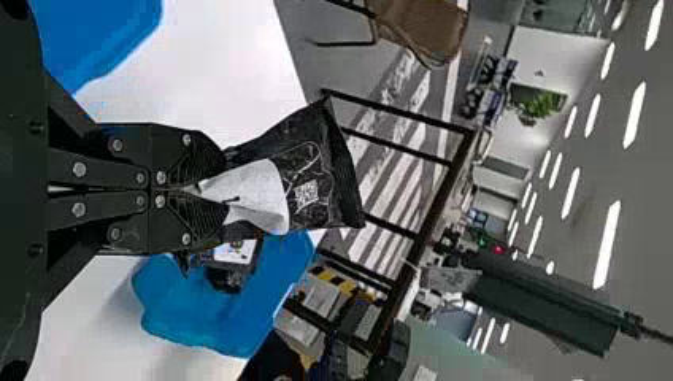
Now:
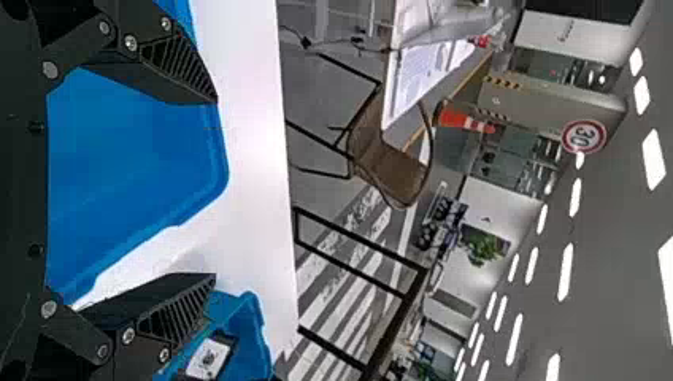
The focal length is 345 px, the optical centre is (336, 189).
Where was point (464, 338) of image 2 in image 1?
[516, 200]
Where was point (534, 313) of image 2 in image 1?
[593, 164]
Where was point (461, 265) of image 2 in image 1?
[511, 129]
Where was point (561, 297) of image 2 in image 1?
[627, 143]
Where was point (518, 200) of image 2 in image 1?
[578, 44]
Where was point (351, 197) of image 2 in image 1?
[383, 70]
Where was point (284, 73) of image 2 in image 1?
out of view
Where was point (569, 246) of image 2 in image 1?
[641, 85]
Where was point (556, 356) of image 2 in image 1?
[617, 202]
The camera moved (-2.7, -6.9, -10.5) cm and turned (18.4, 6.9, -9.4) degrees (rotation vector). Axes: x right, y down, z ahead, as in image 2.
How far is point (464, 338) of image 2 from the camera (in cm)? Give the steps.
Match in image 1: (516, 200)
Lens distortion: small
Without the rotation = (516, 200) rotated by (-18.4, -6.9, 9.4) degrees = (464, 339)
Shift in y = 339 - 338 = 1 px, too small to triangulate
Depth ≈ 925.4 cm
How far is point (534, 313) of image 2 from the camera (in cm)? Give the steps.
Match in image 1: (593, 164)
Lens distortion: small
Without the rotation = (593, 164) rotated by (-18.4, -6.9, 9.4) degrees = (535, 312)
Shift in x = 535 - 534 = 1 px, too small to triangulate
Depth ≈ 669.2 cm
